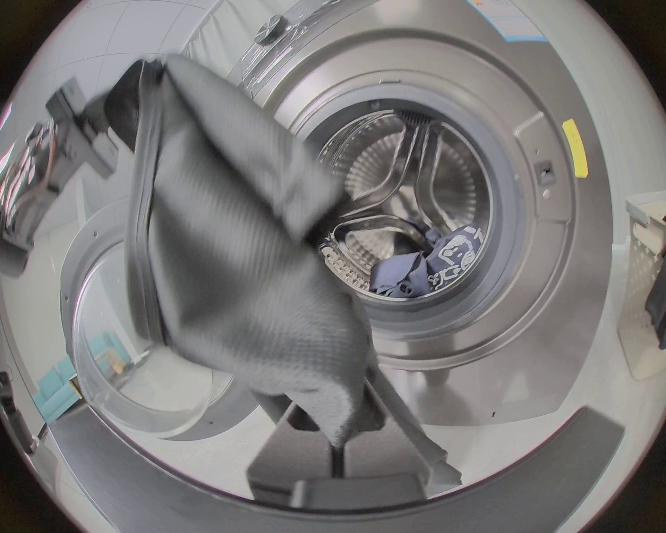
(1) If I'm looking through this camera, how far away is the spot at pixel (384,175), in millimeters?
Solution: 437
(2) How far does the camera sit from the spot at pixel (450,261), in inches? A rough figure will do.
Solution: 14
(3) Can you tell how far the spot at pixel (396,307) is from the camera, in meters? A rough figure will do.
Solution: 0.30
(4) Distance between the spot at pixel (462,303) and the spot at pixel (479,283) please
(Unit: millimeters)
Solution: 32
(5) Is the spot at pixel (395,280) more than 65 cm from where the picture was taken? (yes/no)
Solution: no
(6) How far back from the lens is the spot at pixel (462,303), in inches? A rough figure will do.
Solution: 7
